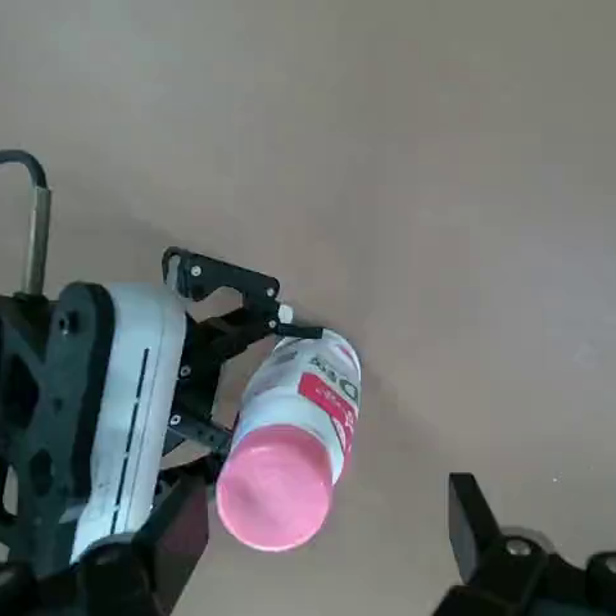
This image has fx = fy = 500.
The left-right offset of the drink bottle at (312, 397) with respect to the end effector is one centimetre left.
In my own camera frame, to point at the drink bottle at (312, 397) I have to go up.
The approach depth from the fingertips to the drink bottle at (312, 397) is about five centimetres.
